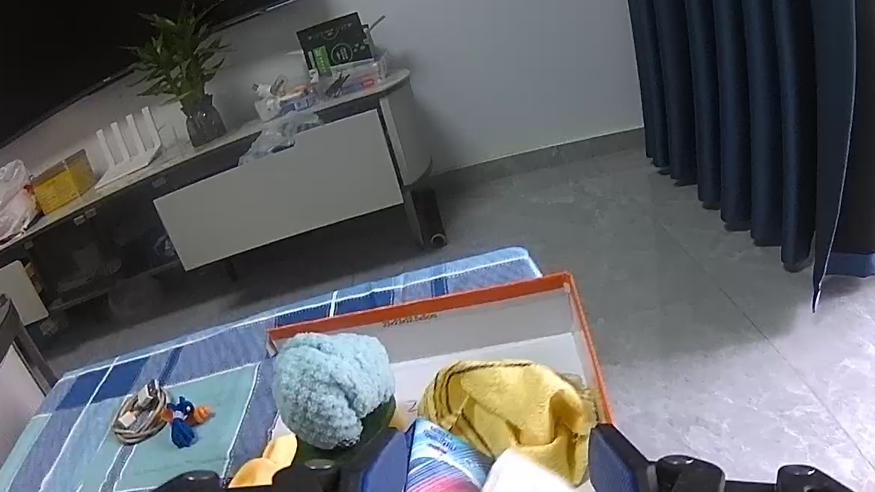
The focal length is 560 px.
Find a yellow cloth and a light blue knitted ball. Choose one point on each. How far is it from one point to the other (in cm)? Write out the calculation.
Yellow cloth: pixel (497, 406), depth ≈ 27.8 cm
Light blue knitted ball: pixel (327, 379), depth ≈ 26.1 cm
Difference across the image ≈ 8.4 cm
Depth difference = 27.8 - 26.1 = 1.7 cm
Straight-line distance = √(difference across the image² + depth difference²) = √(8.4² + 1.7²) = 8.6 cm
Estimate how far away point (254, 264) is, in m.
1.621
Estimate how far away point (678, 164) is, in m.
1.424
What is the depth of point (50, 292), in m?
1.330
